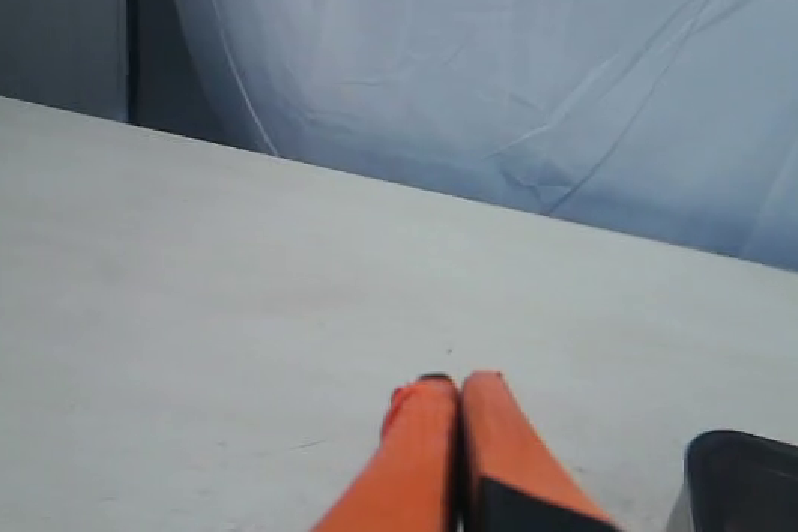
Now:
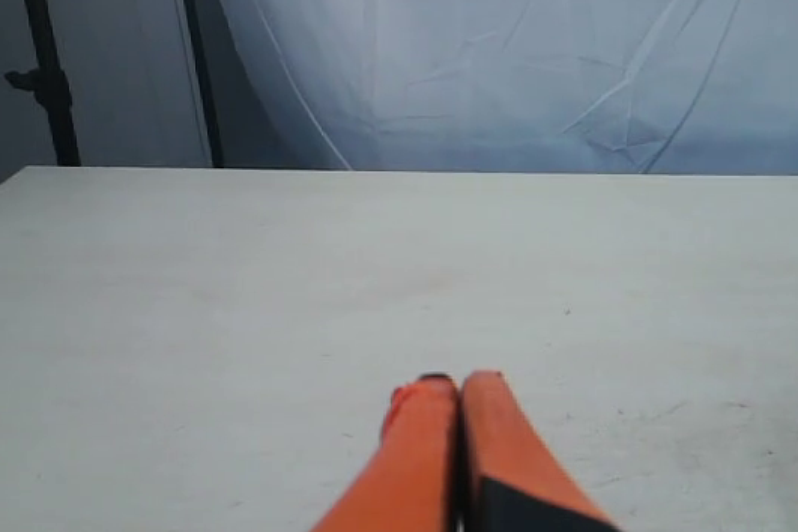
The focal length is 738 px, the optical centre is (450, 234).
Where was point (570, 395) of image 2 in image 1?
hidden
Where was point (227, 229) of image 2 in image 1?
[135, 198]
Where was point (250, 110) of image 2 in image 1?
[176, 51]
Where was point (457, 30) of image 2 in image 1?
[402, 44]
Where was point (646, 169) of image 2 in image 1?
[550, 210]
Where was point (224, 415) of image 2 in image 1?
[104, 406]
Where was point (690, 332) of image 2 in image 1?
[552, 390]
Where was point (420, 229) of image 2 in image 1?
[328, 235]
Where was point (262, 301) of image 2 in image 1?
[159, 287]
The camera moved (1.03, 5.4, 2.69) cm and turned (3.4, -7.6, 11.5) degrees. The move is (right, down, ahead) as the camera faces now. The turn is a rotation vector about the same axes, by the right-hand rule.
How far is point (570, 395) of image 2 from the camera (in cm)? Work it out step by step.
In image 1: hidden, so can't triangulate
Depth by eye ≈ 41.8 cm
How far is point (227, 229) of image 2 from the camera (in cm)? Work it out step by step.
In image 1: (135, 198)
Lens distortion: small
Corrected for the turn = (135, 198) rotated by (-3.4, 7.6, -11.5) degrees = (248, 293)
Parallax in y = 293 - 229 = 64 px
Pixels from centre = 293 - 234 = 59 px
Depth = (focal length × move down - pixels from centre × move ahead) / parallax = (738 × 5.4 - 59 × 2.69) / 64 = (3985.2 - 158.71) / 64 = 3826.49 / 64 = 59.8 cm
